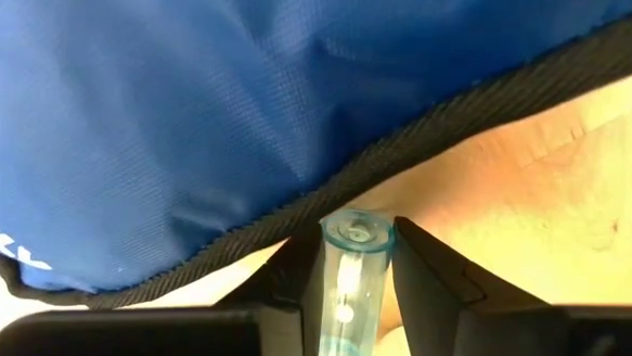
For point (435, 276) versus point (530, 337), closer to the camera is point (530, 337).
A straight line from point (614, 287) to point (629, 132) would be 51 mm long.
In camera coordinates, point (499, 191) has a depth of 104 mm.
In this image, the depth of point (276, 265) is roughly 74 mm.
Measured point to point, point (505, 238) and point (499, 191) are 16 mm apart.
